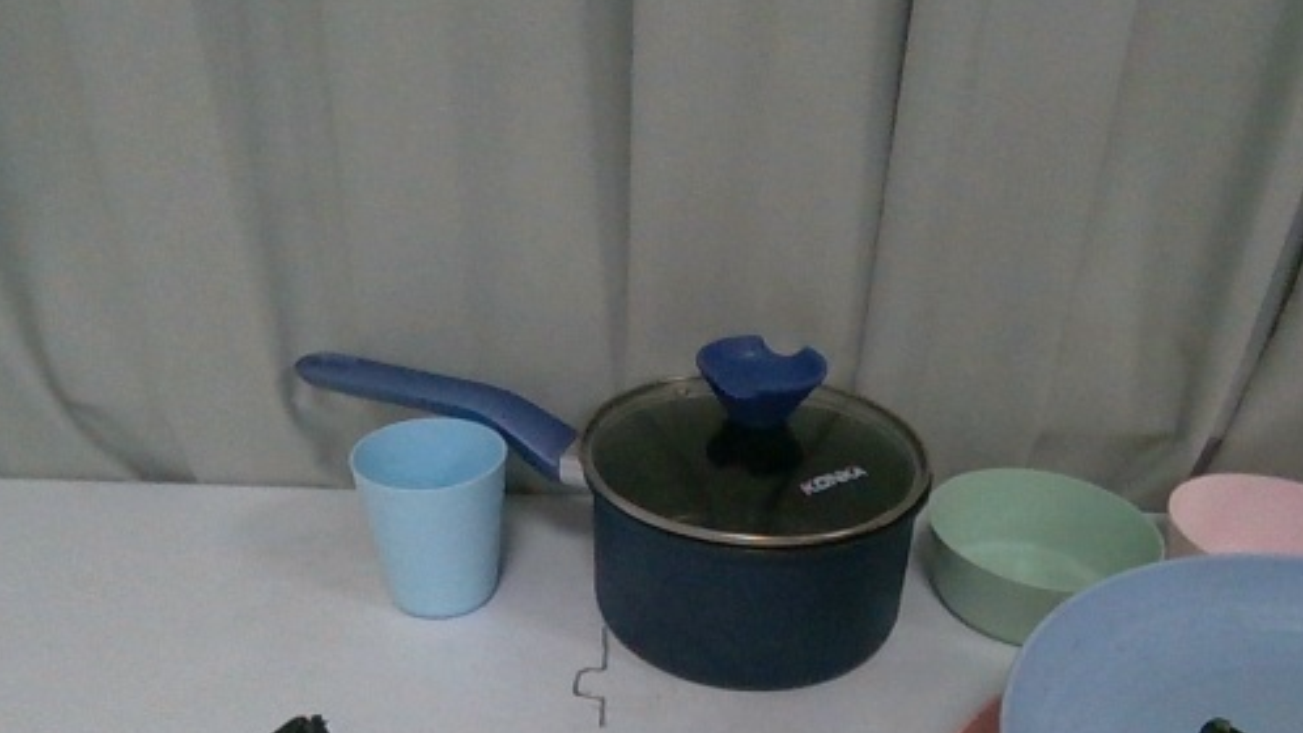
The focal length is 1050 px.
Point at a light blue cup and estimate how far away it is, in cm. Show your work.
Pixel: (433, 564)
Endpoints: (429, 420), (429, 616)
Size in pixels = 616 - 420 = 196 px
True size ≈ 10.3 cm
Distance = focal length × true size / size in pixels = 1050 × 10.3 / 196 = 55.2 cm
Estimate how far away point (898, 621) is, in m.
0.552
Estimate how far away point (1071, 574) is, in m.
0.584
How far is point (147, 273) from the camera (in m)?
0.549
